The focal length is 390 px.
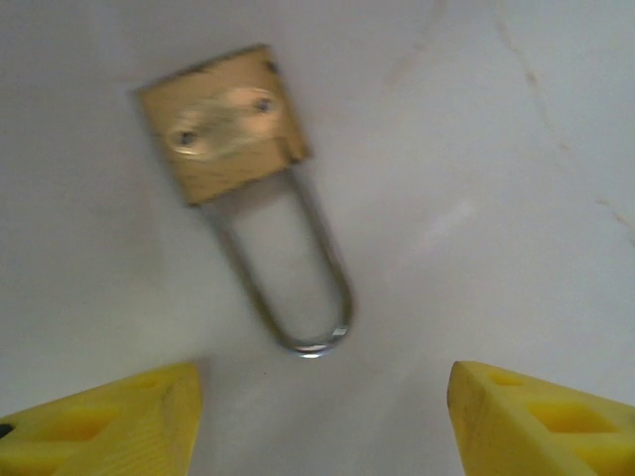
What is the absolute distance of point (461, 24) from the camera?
0.10 metres

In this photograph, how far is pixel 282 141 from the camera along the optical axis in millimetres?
84

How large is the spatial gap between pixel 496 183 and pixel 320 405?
0.08 meters

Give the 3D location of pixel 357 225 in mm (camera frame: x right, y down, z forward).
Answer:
(11, -3, 104)

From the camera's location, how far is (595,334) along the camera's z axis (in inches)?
5.31

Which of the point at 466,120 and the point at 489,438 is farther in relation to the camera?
the point at 466,120

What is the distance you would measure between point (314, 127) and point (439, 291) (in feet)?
0.19

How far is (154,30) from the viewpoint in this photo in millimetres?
83

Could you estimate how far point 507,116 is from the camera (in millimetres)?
110

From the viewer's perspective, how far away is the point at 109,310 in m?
0.09

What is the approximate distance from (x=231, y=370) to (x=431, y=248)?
0.06 m

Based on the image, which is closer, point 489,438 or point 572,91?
point 489,438

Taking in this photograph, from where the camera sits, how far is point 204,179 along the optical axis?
8.2 centimetres

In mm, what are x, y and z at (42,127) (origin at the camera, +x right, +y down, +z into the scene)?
(-58, -23, 81)

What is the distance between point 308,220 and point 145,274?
41 mm

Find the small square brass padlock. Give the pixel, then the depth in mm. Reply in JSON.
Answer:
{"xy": [223, 124], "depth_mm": 80}

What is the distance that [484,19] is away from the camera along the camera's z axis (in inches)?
4.05

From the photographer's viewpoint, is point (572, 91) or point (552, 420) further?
point (572, 91)
